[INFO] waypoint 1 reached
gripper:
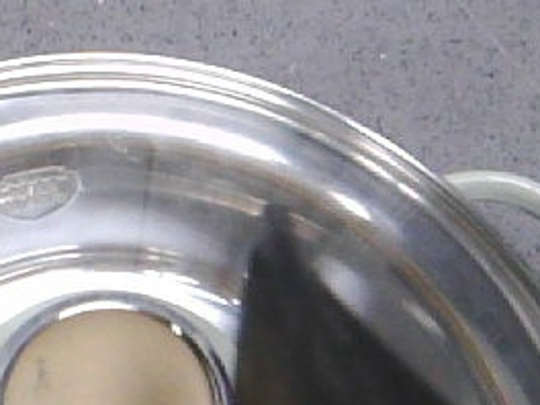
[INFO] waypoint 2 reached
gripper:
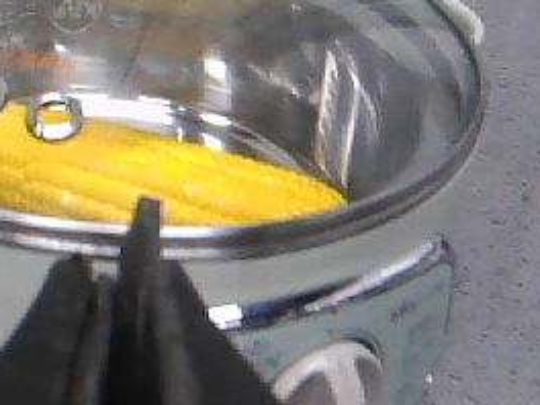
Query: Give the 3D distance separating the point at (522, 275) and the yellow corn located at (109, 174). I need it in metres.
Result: A string stretched from the point at (522, 275) to the yellow corn located at (109, 174) would measure 0.223 m.
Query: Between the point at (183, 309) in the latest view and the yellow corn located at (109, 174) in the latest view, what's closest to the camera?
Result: In the comparison between the point at (183, 309) in the latest view and the yellow corn located at (109, 174) in the latest view, the closer to the camera is the point at (183, 309) in the latest view.
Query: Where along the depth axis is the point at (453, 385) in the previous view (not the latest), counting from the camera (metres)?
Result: In camera coordinates, the point at (453, 385) in the previous view (not the latest) has a depth of 0.273 m.
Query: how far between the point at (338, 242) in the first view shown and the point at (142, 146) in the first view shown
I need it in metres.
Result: The distance separating the point at (338, 242) in the first view shown and the point at (142, 146) in the first view shown is roughly 0.061 m.
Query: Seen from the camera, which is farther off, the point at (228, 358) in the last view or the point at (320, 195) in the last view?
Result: Of the point at (228, 358) in the last view and the point at (320, 195) in the last view, the one with the larger depth is the point at (320, 195) in the last view.
